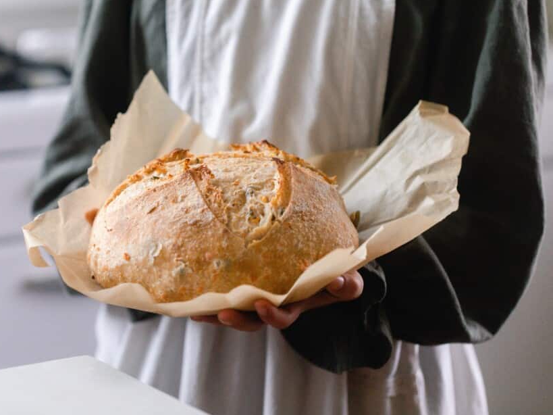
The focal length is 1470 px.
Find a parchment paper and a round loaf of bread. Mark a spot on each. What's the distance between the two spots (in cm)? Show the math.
Parchment paper: at (364, 186), depth: about 133.6 cm
Round loaf of bread: at (218, 224), depth: about 120.0 cm
Offset across the image: about 13.8 cm
Depth offset = 133.6 - 120.0 = 13.6 cm
Straight-line distance = sqrt(offset across the image^2 + depth offset^2) = sqrt(13.8^2 + 13.6^2) = 19.4 cm
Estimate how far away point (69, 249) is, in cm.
130.8
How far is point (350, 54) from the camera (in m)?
1.391
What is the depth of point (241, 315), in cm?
119.9
